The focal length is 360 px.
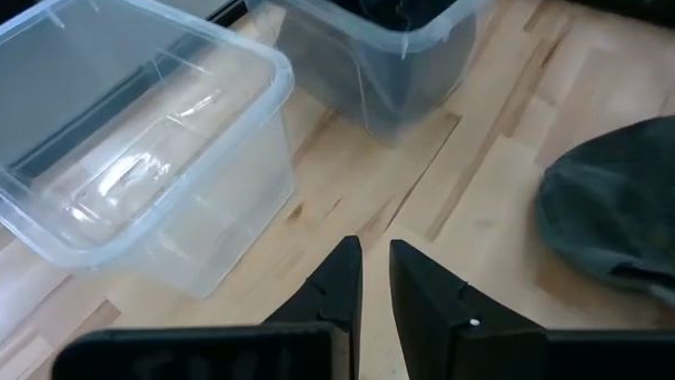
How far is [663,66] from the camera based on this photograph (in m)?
0.42

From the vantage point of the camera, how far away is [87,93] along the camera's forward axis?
39.0 centimetres

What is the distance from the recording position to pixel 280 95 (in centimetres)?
24.0

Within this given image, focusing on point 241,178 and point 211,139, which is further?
point 211,139

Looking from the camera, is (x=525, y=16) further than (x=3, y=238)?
Yes

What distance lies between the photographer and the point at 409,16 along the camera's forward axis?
1.163ft

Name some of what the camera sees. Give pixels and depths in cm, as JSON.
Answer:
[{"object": "green hat", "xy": [626, 228], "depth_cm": 29.9}, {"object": "empty tub", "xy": [131, 132], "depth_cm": 42.9}]

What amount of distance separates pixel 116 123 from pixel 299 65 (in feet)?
0.77

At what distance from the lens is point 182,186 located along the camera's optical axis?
204 millimetres

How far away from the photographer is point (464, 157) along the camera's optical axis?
37.6 centimetres

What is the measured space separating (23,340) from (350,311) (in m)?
0.38

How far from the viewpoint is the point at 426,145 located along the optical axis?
38.7 cm

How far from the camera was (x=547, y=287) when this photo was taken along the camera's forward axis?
299 millimetres

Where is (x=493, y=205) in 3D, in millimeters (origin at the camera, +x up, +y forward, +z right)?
(-14, 343, 150)

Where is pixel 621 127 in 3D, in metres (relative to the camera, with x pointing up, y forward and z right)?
(0.068, 0.379, 0.307)

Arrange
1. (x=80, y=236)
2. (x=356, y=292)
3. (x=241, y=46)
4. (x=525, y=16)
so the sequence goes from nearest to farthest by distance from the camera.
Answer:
(x=356, y=292)
(x=241, y=46)
(x=80, y=236)
(x=525, y=16)

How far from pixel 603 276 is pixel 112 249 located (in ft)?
1.07
